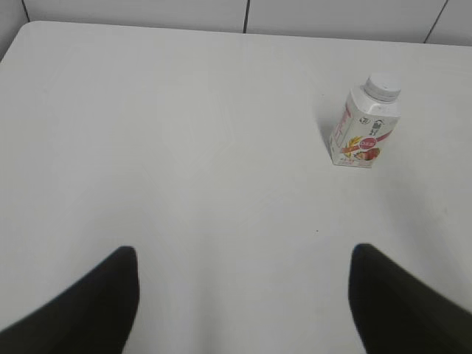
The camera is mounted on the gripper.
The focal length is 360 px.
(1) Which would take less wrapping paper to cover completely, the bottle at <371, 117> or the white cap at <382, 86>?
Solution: The white cap.
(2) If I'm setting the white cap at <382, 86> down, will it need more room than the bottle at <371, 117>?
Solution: No.
